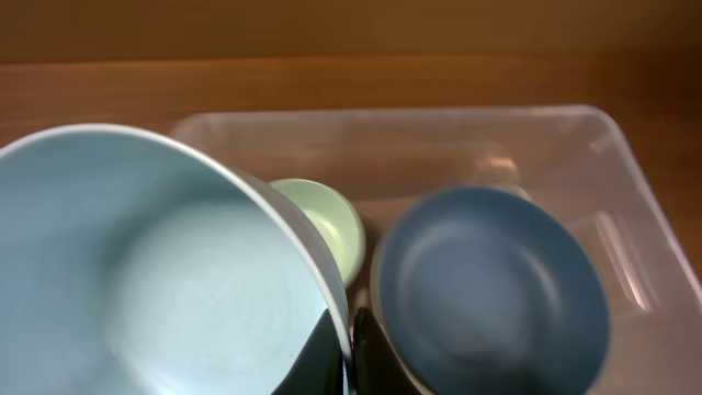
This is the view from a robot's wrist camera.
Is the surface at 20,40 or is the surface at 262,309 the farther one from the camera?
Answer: The surface at 20,40.
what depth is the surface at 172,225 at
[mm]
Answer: Around 130mm.
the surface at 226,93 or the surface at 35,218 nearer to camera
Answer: The surface at 35,218.
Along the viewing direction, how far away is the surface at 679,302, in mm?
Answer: Around 261mm.
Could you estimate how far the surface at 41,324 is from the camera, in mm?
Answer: Around 116mm.
